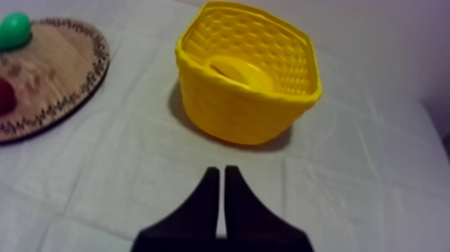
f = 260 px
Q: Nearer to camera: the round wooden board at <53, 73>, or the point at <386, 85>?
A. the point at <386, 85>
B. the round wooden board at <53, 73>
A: B.
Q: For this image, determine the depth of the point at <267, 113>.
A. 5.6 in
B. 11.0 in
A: B.
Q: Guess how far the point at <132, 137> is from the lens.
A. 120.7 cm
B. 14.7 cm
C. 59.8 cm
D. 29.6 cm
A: D.
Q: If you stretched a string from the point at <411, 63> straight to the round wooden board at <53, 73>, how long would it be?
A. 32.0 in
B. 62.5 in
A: A.
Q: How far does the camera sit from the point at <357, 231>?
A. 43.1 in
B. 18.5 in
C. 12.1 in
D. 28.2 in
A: C.
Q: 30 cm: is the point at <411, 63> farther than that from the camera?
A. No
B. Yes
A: B.
